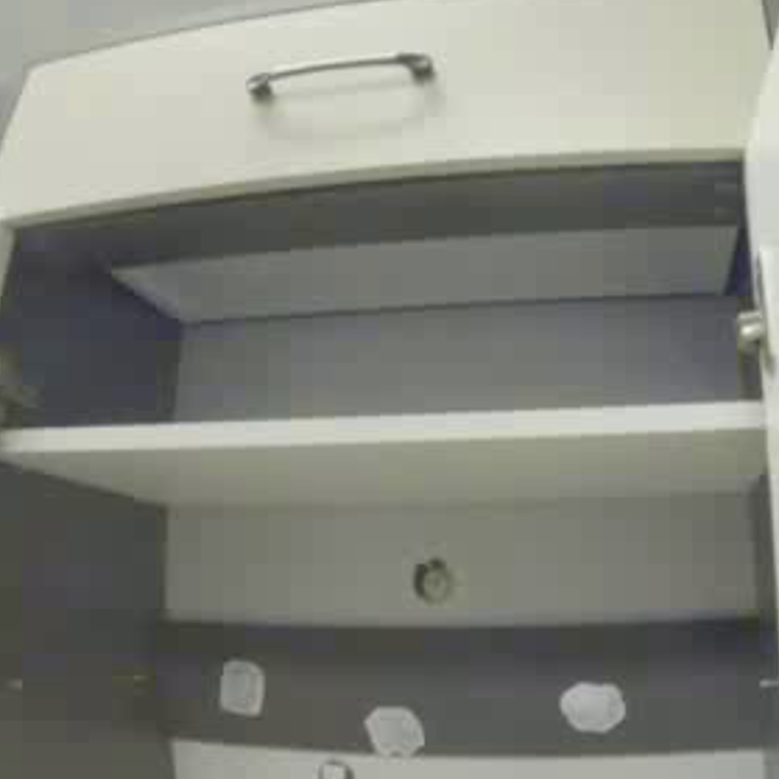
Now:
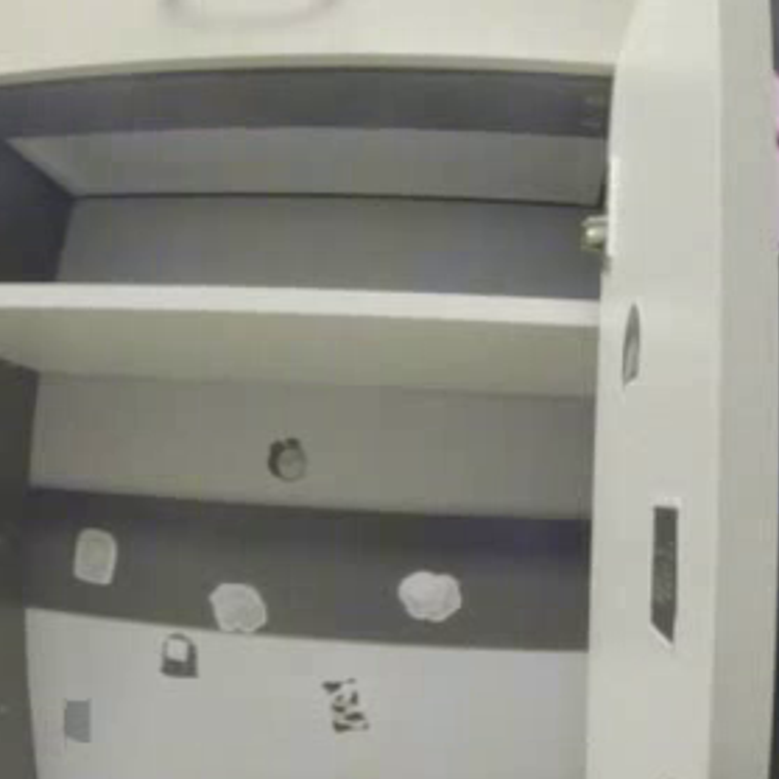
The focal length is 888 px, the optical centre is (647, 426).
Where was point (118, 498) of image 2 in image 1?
[260, 629]
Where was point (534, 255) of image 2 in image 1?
[673, 352]
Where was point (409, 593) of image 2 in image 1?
[571, 705]
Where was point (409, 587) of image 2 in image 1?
[570, 699]
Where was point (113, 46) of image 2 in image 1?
[209, 165]
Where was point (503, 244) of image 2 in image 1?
[640, 343]
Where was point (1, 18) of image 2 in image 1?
[86, 142]
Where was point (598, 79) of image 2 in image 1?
[726, 164]
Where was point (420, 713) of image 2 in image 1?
out of view
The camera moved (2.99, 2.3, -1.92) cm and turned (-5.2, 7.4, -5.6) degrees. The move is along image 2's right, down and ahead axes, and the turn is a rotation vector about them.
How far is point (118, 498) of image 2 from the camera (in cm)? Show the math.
Match in image 1: (260, 629)
Lens distortion: too large to triangulate
Depth ≈ 67.2 cm
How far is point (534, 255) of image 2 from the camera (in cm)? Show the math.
Match in image 1: (673, 352)
Lens distortion: too large to triangulate
Depth ≈ 72.1 cm
